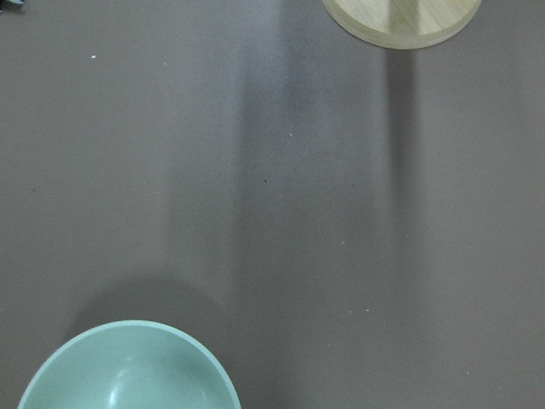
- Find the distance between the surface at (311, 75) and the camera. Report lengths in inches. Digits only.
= 13.1
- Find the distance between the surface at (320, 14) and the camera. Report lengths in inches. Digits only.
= 13.6
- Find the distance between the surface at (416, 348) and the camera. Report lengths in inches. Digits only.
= 11.4
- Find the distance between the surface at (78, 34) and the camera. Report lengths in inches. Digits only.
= 13.4
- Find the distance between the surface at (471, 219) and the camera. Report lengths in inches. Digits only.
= 12.1
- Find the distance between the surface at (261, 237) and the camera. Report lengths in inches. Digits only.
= 12.1
